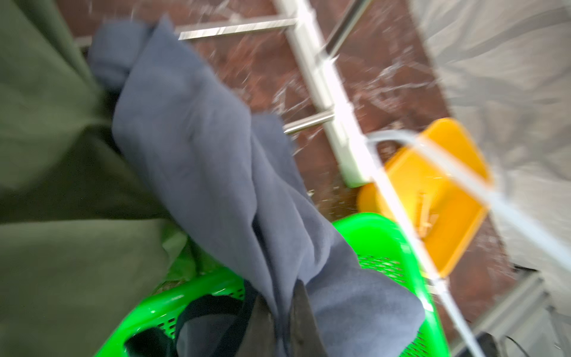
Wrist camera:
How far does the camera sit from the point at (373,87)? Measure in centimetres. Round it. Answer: about 40 centimetres
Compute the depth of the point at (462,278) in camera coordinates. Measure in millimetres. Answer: about 386 millimetres
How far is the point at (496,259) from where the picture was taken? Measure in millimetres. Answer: about 423 millimetres
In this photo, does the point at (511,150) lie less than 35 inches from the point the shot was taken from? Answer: yes
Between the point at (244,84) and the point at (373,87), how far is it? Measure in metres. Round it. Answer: about 0.26 metres
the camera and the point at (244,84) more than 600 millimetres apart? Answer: no
